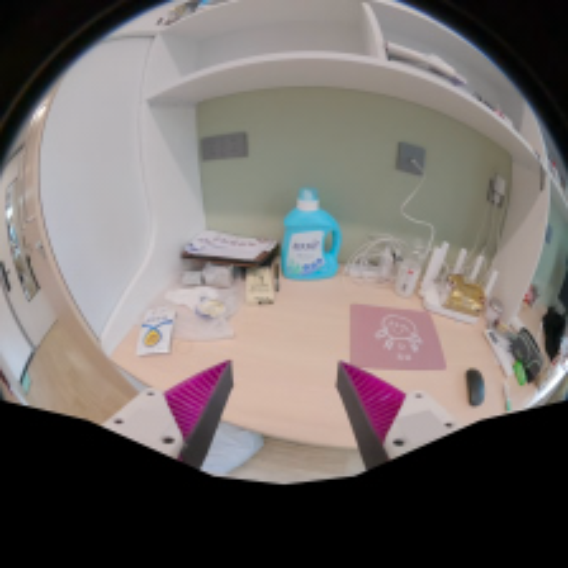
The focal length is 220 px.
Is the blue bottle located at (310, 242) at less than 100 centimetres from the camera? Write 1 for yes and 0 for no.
1
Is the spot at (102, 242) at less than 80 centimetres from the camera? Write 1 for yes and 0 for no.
1
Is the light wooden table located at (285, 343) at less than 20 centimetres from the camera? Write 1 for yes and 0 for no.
0
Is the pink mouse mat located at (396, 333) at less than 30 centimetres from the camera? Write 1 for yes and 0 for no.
0
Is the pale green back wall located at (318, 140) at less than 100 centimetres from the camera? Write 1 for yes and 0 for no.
1
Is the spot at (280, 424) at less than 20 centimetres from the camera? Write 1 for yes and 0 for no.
0
